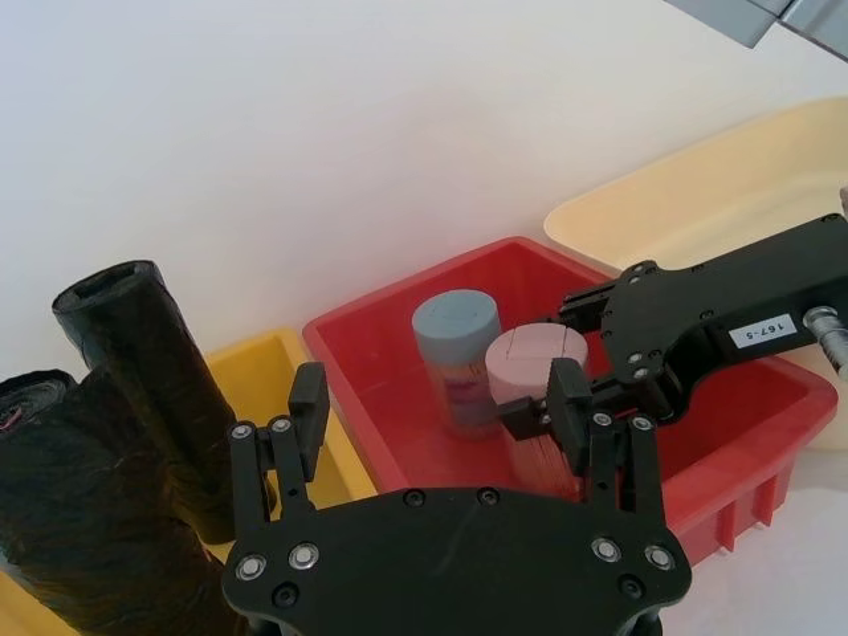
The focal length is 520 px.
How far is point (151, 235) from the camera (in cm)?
32.4
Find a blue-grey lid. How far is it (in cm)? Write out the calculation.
Position in the image: (457, 323)
Opposite edges: (412, 327), (500, 327)
Apparent size = 500 - 412 = 88 px
Physical size ~ 5.0 cm
Distance = focal length * physical size / apparent size = 520 * 5.0 / 88 = 29.5 cm
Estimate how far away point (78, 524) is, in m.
0.160
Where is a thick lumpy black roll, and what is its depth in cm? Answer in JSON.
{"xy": [96, 543], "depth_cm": 16.5}
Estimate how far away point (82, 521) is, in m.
0.161
